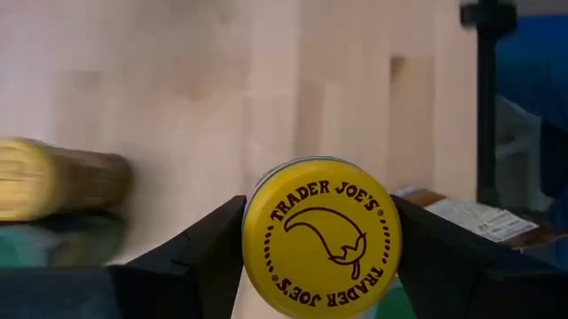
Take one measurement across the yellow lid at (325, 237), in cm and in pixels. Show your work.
Real size ≈ 4.5 cm
Opposite edges: (243, 237), (400, 237)
Size in the image = 400 - 243 = 157 px
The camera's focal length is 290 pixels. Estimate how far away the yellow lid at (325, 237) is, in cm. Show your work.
Distance = focal length · real size / size in the image = 290 · 4.5 / 157 = 8.3 cm
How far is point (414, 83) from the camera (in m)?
0.290
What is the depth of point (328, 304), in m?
0.080
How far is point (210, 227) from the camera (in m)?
0.076
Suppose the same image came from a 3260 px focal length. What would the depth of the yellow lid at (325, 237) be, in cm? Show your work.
Distance = focal length · real size / size in the image = 3260 · 4.5 / 157 = 93.4 cm
